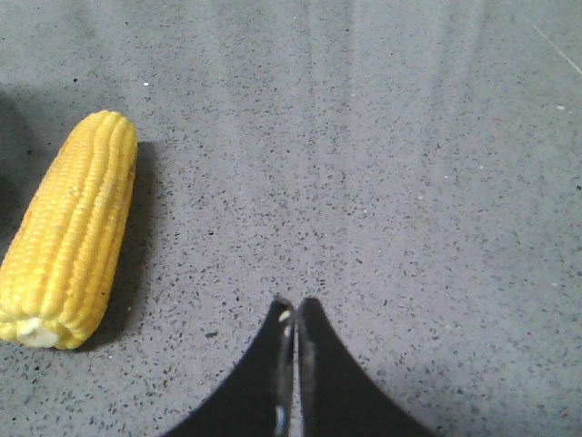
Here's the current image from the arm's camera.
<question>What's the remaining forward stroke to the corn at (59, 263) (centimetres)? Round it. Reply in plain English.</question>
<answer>Only counting the approach direction, the corn at (59, 263) is forward of the fingertip plane by 9 centimetres.</answer>
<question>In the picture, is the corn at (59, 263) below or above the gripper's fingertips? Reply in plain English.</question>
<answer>In the picture, the corn at (59, 263) is above the gripper's fingertips.</answer>
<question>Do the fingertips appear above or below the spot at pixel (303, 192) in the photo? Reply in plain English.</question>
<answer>The fingertips appear below the spot at pixel (303, 192) in the photo.</answer>
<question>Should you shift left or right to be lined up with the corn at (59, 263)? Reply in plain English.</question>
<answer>Relative to the gripper, the corn at (59, 263) is on the left.</answer>
